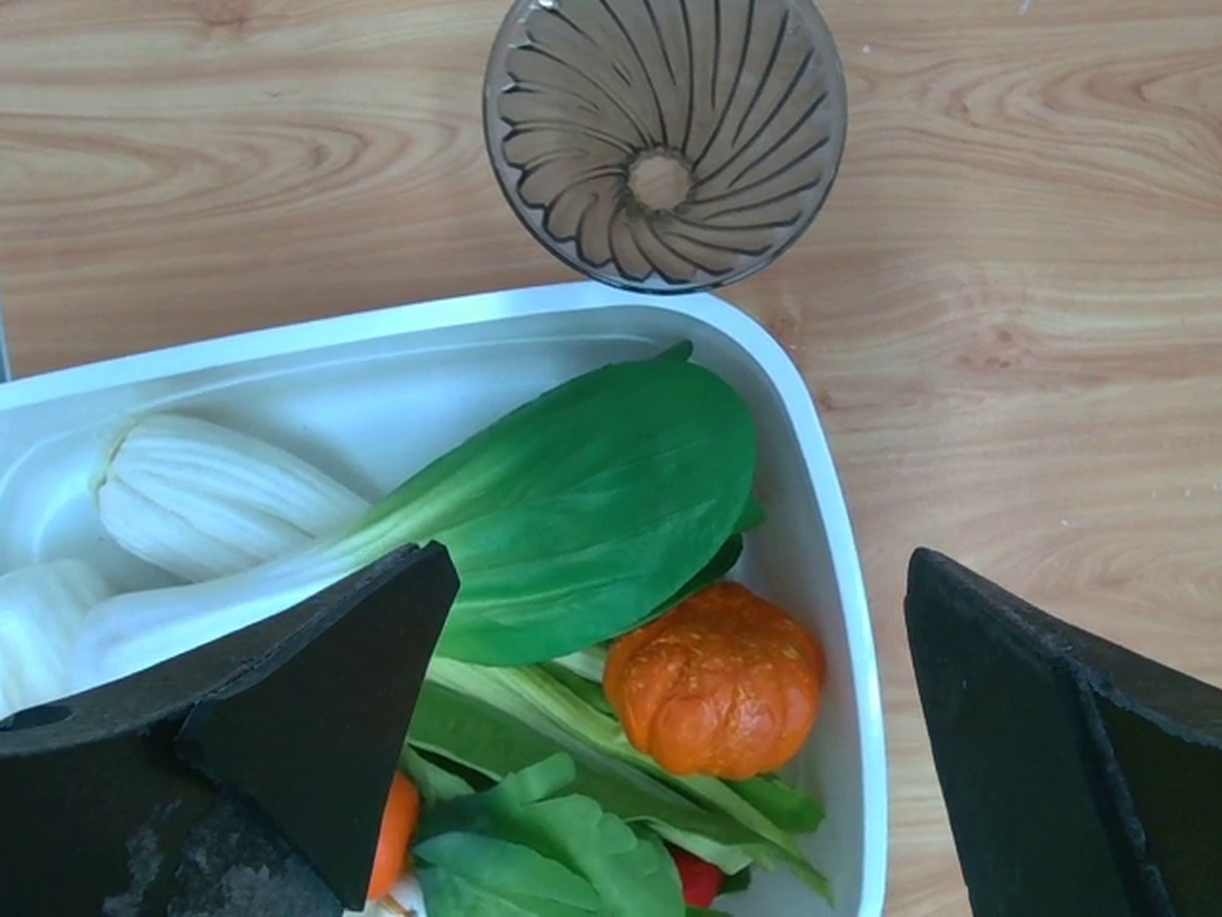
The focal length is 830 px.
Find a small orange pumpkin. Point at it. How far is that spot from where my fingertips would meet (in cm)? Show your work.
Where the fingertips would meet: at (667, 563), depth ~ 14.9 cm
Small orange pumpkin: at (713, 673), depth ~ 27.9 cm
Forward = object depth - fingertip depth = 27.9 - 14.9 = 13.0 cm
Right of the fingertips ~ 1.4 cm
Down from the fingertips ~ 5.2 cm
Distance = sqrt(forward**2 + right**2 + down**2) = sqrt(13.0**2 + 1.4**2 + 5.2**2) = 14.1 cm
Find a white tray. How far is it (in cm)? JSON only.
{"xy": [371, 386], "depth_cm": 33.0}
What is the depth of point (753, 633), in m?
0.296
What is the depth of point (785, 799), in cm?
32.6
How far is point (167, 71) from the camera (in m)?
0.324
